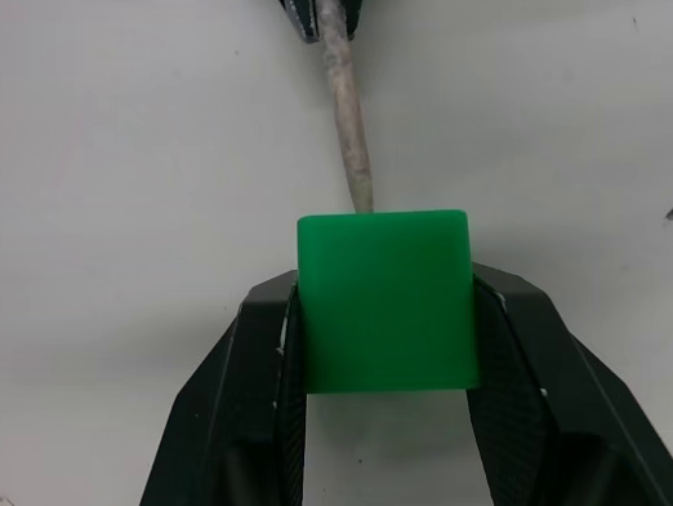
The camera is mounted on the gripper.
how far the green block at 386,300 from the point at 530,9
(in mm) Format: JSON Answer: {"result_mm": 87}
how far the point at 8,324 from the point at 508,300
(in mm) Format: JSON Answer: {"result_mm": 106}
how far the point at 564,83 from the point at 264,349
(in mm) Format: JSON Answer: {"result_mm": 96}
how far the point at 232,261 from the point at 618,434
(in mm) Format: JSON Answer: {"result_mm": 79}
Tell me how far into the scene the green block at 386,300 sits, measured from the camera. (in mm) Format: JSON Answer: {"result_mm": 80}
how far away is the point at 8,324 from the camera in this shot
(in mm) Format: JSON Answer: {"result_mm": 112}
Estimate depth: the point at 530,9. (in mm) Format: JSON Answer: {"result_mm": 121}
